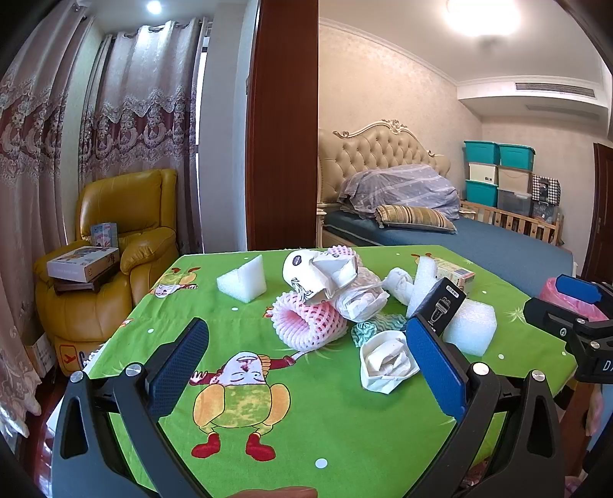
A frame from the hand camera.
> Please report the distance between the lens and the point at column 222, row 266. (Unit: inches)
21in
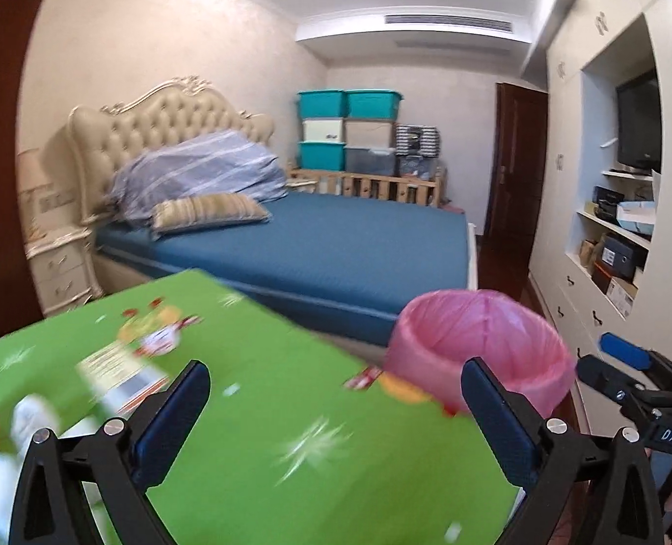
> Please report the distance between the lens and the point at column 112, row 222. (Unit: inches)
57in
